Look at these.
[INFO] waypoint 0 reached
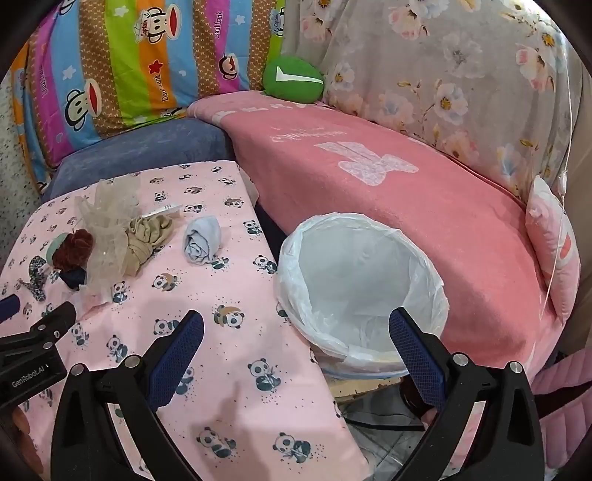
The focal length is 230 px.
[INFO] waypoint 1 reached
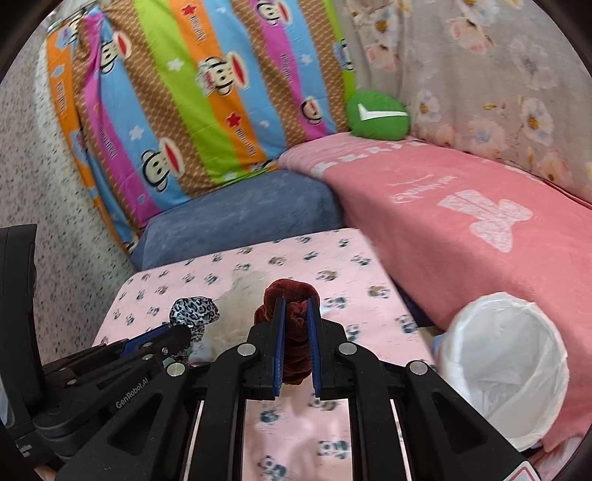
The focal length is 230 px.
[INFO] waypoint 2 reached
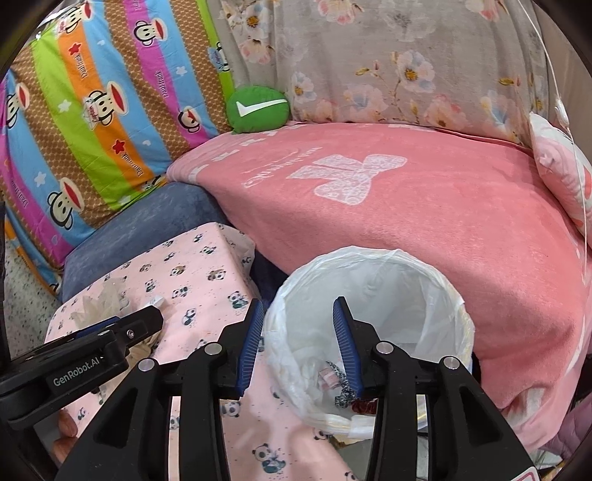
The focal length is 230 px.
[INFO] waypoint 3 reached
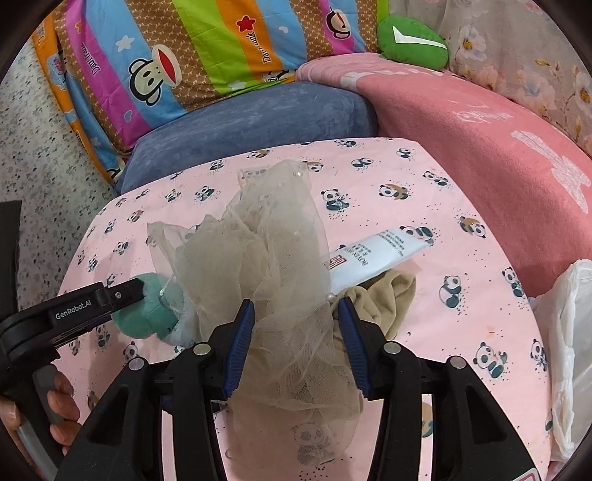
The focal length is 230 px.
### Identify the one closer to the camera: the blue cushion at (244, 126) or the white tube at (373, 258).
white tube

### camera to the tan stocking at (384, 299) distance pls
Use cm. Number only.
14

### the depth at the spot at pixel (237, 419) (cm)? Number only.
13

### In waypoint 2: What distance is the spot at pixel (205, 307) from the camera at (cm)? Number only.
33

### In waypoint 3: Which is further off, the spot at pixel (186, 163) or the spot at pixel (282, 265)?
spot at pixel (186, 163)

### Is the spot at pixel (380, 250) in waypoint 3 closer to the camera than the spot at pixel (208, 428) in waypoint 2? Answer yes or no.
no

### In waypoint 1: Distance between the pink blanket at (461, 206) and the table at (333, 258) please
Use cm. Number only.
34

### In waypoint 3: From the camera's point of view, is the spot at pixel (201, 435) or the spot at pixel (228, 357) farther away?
spot at pixel (228, 357)

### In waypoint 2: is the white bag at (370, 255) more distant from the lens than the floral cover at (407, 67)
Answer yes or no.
no

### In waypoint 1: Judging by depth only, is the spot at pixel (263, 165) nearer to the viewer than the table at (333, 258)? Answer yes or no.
no

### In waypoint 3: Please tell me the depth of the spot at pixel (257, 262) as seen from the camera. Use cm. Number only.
13

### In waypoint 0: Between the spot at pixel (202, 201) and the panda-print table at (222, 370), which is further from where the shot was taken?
spot at pixel (202, 201)

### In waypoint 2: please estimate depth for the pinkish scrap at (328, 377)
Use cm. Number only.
39

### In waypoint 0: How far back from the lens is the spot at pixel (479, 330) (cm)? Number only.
29

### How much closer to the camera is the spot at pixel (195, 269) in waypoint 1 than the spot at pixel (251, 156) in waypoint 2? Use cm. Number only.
24

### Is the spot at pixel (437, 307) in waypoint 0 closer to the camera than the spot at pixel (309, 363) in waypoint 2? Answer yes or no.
yes

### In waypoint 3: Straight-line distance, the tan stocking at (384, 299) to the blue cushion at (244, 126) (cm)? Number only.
51

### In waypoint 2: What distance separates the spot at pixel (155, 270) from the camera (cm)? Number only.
43

